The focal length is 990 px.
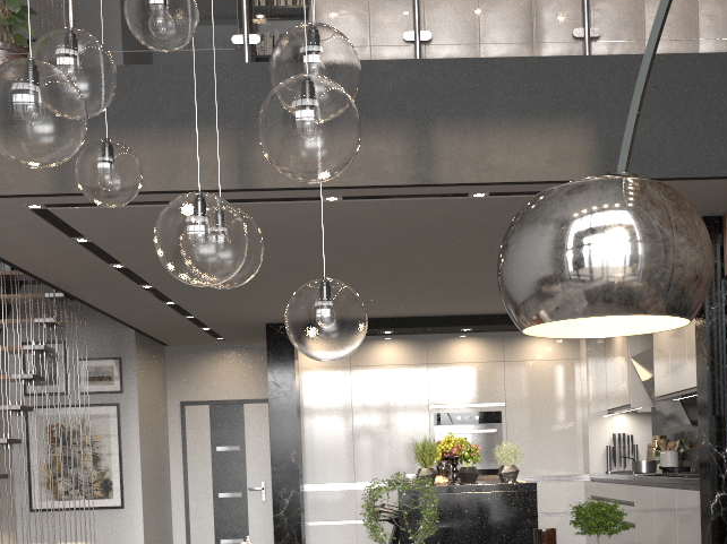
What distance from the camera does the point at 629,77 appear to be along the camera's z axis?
198 inches

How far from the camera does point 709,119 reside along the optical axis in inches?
196

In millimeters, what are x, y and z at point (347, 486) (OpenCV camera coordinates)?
(-170, 2030, 9342)

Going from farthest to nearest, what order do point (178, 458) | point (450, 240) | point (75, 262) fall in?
point (178, 458) → point (75, 262) → point (450, 240)

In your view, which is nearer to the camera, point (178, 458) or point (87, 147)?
point (87, 147)

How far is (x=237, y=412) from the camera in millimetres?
10555

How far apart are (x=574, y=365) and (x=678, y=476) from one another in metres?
3.19

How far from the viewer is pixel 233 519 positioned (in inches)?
407

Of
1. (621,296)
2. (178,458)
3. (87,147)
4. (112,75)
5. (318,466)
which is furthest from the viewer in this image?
(178,458)

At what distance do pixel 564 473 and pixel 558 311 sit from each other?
27.2ft

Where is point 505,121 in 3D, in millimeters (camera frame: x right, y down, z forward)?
(691, -711, 5016)

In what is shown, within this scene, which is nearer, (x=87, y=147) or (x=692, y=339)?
(x=87, y=147)

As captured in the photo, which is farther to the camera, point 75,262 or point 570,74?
point 75,262

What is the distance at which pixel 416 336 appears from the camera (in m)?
9.59

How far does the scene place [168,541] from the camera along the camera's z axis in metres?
10.1

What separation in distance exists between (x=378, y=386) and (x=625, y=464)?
245 centimetres

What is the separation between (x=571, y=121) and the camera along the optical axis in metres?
5.01

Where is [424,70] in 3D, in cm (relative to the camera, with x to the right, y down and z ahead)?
(30, -94, 508)

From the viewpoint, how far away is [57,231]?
18.8 ft

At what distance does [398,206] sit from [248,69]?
98 centimetres

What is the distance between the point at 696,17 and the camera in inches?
203

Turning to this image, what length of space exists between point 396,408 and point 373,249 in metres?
3.43

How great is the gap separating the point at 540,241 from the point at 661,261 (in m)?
0.17
